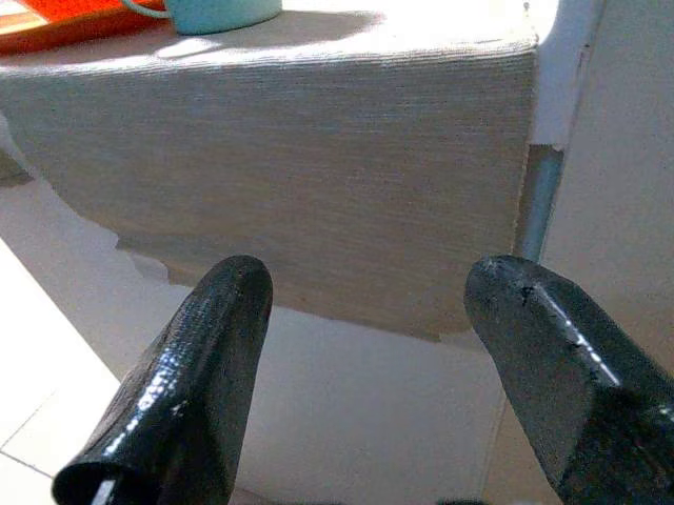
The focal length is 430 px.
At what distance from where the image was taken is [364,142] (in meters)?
0.193

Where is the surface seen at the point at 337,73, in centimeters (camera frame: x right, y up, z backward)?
(0.0, 7.2, -17.7)

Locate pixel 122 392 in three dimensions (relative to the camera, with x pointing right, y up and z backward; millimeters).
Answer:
(-31, -21, -61)

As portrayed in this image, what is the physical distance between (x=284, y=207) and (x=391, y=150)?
0.078 meters

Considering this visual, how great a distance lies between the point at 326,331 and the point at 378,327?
0.162 feet

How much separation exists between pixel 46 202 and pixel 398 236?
1.051ft

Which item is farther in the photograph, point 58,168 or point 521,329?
point 58,168

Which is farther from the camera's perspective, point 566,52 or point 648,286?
point 648,286

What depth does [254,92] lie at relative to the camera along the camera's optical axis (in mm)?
199

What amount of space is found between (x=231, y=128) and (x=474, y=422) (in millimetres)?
277

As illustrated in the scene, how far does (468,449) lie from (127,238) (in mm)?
336

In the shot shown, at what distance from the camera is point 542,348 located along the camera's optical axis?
7.3 centimetres

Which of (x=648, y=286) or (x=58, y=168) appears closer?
(x=648, y=286)

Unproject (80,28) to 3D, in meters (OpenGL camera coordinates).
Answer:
(-0.178, 0.151, -0.297)

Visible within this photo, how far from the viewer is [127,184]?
0.289 m

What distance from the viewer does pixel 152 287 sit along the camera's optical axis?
399 mm

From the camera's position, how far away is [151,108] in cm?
23.2

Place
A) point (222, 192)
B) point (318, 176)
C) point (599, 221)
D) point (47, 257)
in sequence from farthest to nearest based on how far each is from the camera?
point (47, 257), point (222, 192), point (318, 176), point (599, 221)

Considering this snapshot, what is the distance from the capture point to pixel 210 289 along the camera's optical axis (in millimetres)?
80

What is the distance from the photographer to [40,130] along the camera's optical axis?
0.934ft

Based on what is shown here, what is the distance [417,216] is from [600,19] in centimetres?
10.3

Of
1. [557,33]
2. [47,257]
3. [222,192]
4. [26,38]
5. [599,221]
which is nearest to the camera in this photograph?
[557,33]

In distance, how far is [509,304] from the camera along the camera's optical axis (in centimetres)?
8.5
